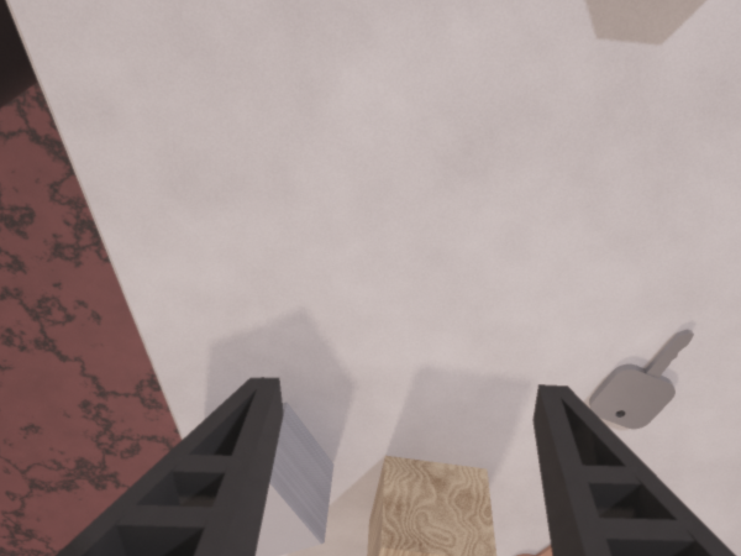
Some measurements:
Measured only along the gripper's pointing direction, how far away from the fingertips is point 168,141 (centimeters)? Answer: roughly 13.6 centimeters
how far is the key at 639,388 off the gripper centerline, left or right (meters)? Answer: 0.087 meters to the right
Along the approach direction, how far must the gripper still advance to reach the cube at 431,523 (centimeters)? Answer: roughly 10.8 centimeters
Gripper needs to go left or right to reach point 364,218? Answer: left
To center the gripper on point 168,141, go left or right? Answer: left
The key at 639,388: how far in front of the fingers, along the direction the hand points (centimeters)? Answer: roughly 13.6 centimeters
